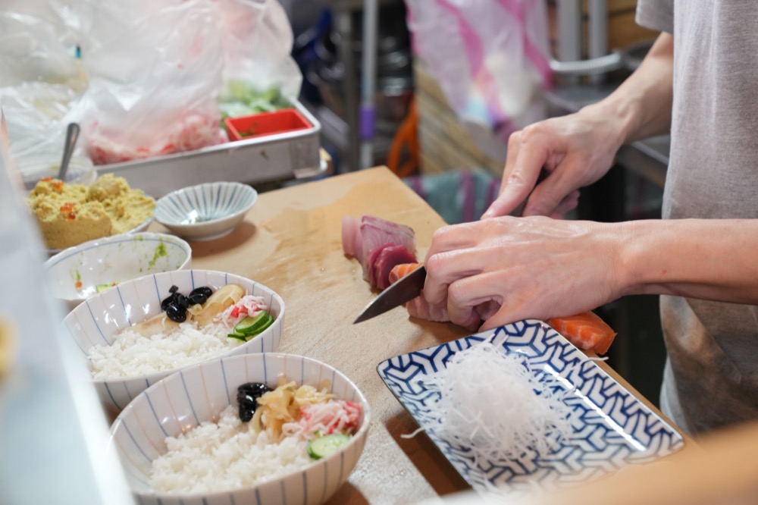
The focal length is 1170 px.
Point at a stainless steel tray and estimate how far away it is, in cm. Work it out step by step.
Location: (230, 162)
Edge pixels: (98, 171), (319, 146)
Apparent span = sqrt((319 - 98)^2 + (171 - 146)^2) = 222 px
True span: about 23.1 cm
Distance = focal length * true span / apparent span = 1170 * 23.1 / 222 = 121.7 cm
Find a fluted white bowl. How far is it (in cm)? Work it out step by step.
Location: (208, 403)
Edge pixels: (112, 428), (367, 428)
Apparent span = 367 - 112 = 255 px
True span: about 16.0 cm
Distance = focal length * true span / apparent span = 1170 * 16.0 / 255 = 73.4 cm
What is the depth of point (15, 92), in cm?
119.8
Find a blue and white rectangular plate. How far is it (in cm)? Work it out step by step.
Location: (586, 397)
Edge pixels: (377, 370), (681, 445)
Apparent span = sqrt((681 - 377)^2 + (445 - 370)^2) = 313 px
True span: about 20.0 cm
Distance = focal length * true span / apparent span = 1170 * 20.0 / 313 = 74.8 cm
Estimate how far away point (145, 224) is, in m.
1.02
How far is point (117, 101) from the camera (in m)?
1.19
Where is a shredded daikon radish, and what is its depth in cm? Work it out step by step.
Location: (497, 405)
Edge pixels: (424, 379), (570, 434)
Apparent span = sqrt((570 - 424)^2 + (434 - 379)^2) = 156 px
True span: about 9.9 cm
Distance = focal length * true span / apparent span = 1170 * 9.9 / 156 = 74.2 cm
